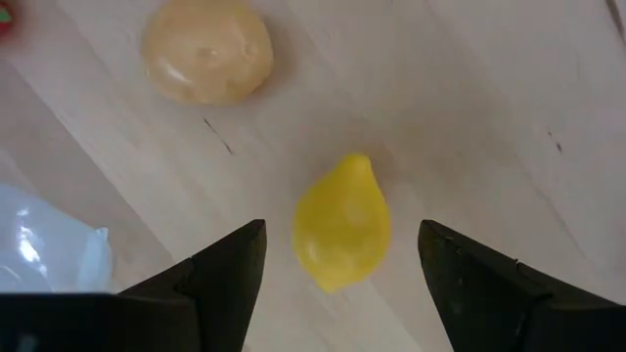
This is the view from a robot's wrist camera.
How far are the tips of the gripper jaws from the beige potato?
The distance separating the beige potato from the fingertips is 0.082 m.
What forward distance along the gripper's axis separates the fingertips from the yellow lemon?
To be level with the yellow lemon, the gripper must still advance 0.012 m.
Before approaching the yellow lemon, how far must I move horizontally and vertically to be lined up?
To aim the arm at the yellow lemon, jog it 0.000 m left and 0.007 m down.
